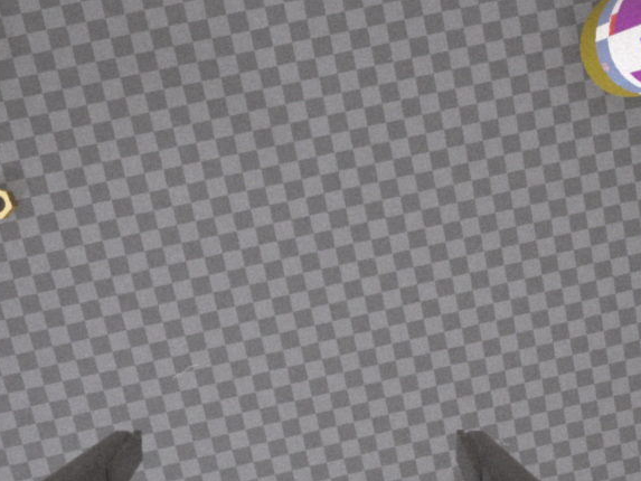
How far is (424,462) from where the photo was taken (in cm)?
31.1

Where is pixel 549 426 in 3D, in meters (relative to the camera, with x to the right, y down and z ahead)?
(0.121, 0.098, 0.312)

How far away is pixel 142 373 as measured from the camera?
296 mm

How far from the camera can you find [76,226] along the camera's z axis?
0.285 metres

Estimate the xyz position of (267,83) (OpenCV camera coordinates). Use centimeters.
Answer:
(-2.5, -7.5, 28.0)

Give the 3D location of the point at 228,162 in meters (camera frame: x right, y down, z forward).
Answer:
(-0.044, -0.037, 0.284)

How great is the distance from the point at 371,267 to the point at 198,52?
0.133 m

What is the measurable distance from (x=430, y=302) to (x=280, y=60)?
0.140 metres

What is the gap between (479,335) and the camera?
0.303 meters

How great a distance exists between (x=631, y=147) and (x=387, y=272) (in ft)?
0.451

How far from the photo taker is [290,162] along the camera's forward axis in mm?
286

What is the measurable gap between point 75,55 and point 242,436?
0.665 feet

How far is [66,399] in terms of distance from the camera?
0.296 metres

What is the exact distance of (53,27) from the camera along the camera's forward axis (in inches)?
10.69

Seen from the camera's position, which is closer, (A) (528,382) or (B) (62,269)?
(B) (62,269)

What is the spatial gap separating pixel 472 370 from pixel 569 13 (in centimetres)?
18.3

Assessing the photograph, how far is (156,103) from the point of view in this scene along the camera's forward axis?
27.9 cm

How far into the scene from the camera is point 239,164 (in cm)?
28.5

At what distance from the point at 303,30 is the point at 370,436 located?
20.6 cm
